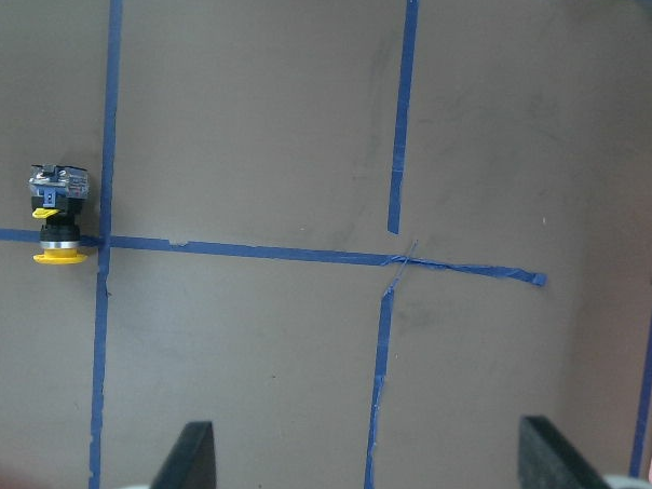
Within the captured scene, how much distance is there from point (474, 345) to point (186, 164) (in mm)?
288

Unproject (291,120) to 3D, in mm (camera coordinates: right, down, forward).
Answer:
(-28, -103, 417)

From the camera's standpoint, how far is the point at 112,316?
1.393ft

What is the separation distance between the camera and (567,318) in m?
0.427

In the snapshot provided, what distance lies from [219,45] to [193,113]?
0.194 feet

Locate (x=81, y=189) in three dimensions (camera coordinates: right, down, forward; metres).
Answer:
(-0.195, -0.044, 0.400)

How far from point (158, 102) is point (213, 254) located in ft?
0.438

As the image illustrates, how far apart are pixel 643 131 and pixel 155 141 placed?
40.7 cm

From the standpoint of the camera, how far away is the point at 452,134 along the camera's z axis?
0.418 m

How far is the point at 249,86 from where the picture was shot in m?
0.415

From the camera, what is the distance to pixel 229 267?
1.387 ft

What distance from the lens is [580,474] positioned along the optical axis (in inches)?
4.39

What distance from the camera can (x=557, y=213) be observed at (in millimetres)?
423

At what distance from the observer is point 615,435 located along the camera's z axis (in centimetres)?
43.3

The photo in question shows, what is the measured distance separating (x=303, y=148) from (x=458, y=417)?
0.870 feet

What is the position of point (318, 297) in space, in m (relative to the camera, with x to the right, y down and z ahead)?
(-0.006, 0.045, 0.425)

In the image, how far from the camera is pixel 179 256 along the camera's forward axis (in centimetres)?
42.2

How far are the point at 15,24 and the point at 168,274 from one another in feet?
0.788
